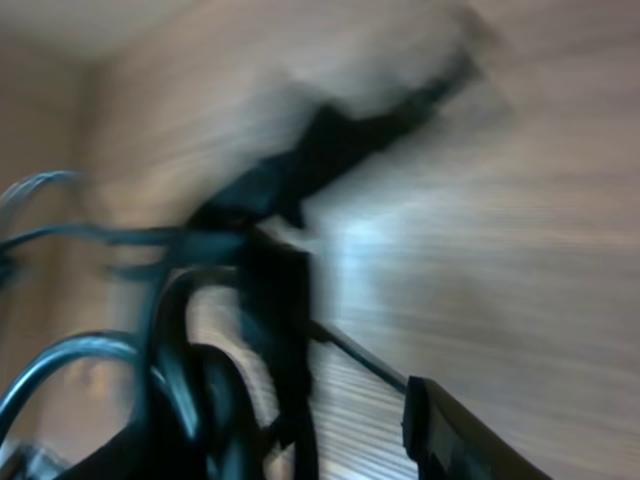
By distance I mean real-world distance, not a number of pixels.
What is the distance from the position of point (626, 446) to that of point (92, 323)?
777 millimetres

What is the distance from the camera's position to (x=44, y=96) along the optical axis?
0.866 metres

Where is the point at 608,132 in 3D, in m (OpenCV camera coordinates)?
(0.215, -0.080, 0.320)

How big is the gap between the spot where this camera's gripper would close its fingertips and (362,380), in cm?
34.4

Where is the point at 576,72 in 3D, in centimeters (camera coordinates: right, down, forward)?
(20.2, -13.2, 33.9)

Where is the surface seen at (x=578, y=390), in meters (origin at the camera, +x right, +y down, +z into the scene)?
(0.186, 0.108, 0.312)

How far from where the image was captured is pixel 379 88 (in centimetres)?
45.2

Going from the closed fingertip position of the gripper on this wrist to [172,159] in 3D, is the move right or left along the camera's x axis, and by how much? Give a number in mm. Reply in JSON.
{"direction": "left", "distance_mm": 230}

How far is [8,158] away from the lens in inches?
32.37

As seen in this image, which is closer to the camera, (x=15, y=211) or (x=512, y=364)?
(x=512, y=364)

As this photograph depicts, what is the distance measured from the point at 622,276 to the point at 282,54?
44.6cm

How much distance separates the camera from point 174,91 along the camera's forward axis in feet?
2.293

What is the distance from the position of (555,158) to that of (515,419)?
0.206 m

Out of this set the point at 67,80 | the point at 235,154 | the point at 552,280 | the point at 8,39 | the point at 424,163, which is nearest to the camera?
the point at 552,280

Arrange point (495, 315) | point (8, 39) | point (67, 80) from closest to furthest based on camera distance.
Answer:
point (495, 315) → point (8, 39) → point (67, 80)

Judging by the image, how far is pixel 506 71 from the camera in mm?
374

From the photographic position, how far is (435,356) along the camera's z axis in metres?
0.380

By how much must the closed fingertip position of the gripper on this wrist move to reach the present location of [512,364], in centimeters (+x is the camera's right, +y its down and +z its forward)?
(15.3, 6.4, 24.6)

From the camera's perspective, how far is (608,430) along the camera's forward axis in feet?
0.978

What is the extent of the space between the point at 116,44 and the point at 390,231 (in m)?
0.722

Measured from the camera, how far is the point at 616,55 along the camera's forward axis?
0.324 meters

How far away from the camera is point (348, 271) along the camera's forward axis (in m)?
0.447

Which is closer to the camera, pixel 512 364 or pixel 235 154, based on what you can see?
pixel 512 364

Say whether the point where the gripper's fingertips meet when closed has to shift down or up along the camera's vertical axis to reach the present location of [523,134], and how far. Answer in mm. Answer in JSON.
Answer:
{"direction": "up", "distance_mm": 122}

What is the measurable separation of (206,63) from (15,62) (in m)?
0.454

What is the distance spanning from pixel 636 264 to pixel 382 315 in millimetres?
206

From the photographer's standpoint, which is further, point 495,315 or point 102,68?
point 102,68
